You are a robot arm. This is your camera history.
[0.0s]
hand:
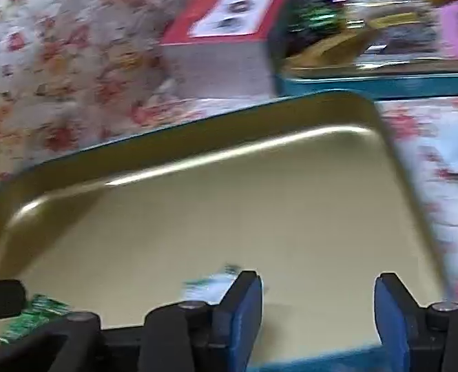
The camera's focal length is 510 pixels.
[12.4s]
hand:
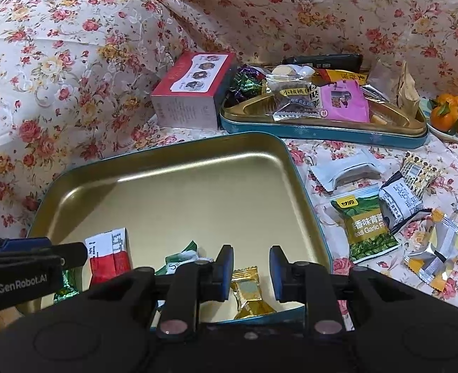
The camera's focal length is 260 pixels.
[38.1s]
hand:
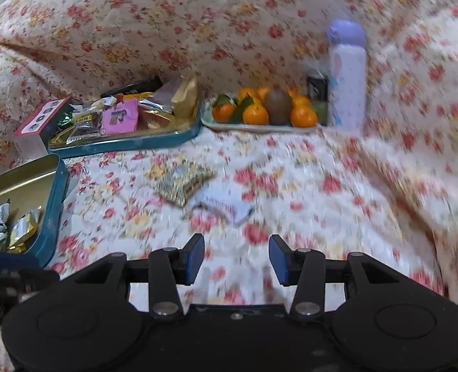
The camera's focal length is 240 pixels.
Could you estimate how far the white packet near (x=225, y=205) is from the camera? 25.3 cm
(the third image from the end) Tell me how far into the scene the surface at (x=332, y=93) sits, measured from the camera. 35.9 cm
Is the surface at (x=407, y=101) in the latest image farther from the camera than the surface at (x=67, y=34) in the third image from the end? no
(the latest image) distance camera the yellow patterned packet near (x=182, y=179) 27.9 cm
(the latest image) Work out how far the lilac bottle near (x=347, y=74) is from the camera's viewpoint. 31.2 cm
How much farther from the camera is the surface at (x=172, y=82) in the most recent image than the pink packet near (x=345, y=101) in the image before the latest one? 12.2 cm
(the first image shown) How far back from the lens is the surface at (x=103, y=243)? 36.2 cm
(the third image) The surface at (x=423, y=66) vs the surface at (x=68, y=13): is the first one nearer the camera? yes
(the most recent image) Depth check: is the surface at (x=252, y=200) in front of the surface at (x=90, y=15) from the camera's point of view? yes
